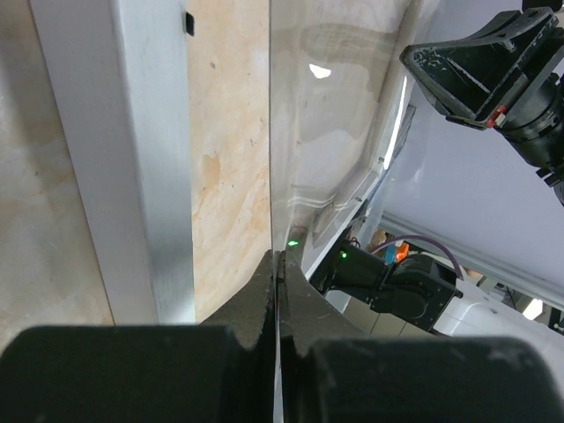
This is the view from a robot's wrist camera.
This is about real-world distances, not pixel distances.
From the spot at pixel 8,33 to the spot at pixel 516,360 it is 9.8 centimetres.
Going straight from the spot at pixel 270,190 to the spot at pixel 383,110 covers 21.6 centimetres.
Comparing the spot at pixel 124,102 and the spot at pixel 270,190, the more distant object is the spot at pixel 270,190.
The spot at pixel 15,42 lies at roughly 7.7 centimetres from the camera.
Between the spot at pixel 487,168 and the spot at pixel 516,360, the one that lies farther from the camera is the spot at pixel 487,168.
Relative to the camera, the spot at pixel 383,110 sits at a depth of 39.1 centimetres.
